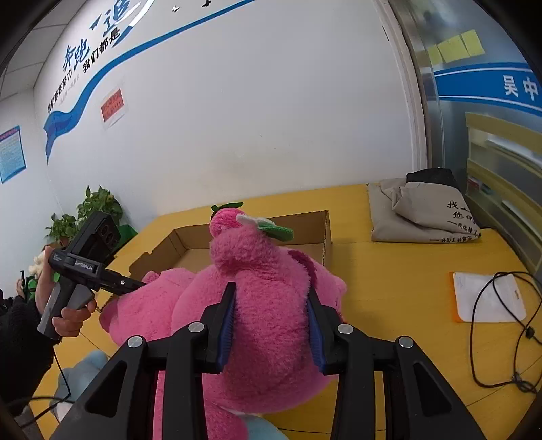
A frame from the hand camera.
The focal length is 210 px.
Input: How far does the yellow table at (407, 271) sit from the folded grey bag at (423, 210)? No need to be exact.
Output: Best guess: 19 centimeters.
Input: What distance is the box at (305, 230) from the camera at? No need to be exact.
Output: I'd estimate 48 centimeters.
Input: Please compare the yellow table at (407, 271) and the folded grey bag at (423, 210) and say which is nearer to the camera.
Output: The yellow table, it seems.
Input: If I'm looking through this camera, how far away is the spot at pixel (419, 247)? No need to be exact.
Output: Around 37 centimeters.
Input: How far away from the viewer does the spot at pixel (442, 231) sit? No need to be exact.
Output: I'd say 36 centimeters.
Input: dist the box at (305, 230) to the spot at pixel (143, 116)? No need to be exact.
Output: About 97 centimeters apart.
